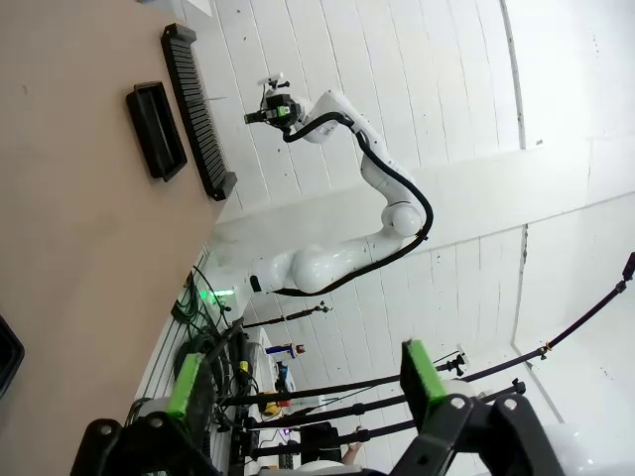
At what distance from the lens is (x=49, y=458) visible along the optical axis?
8.72 inches

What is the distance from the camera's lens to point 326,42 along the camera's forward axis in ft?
5.826

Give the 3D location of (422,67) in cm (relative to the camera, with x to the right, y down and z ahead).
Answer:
(61.7, -100.9, 183.4)

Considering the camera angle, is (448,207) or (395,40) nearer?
(395,40)

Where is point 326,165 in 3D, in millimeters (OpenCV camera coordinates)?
(68, -463, 2105)

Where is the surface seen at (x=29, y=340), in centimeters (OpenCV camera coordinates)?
(-27.5, 9.5, 25.4)

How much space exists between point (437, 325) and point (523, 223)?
41.55 inches

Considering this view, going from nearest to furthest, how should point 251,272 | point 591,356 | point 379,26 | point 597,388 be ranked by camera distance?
point 251,272, point 379,26, point 597,388, point 591,356

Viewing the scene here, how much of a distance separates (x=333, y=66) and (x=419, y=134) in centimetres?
64.3

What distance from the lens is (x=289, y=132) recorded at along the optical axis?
101.7 cm

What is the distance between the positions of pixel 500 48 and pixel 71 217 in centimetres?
230.3

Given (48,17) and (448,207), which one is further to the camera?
(448,207)

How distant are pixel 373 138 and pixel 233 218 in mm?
1434

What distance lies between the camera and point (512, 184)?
2154mm

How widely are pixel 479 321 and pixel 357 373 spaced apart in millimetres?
1130

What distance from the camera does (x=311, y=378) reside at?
9.636 feet

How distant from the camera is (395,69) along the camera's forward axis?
72.62 inches

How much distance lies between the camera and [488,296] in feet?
8.511

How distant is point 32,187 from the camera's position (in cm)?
29.8

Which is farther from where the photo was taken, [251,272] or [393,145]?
[393,145]

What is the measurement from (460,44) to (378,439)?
2944 millimetres

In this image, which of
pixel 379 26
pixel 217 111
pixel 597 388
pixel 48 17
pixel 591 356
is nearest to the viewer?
pixel 48 17

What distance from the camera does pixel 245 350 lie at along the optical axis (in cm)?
123.6
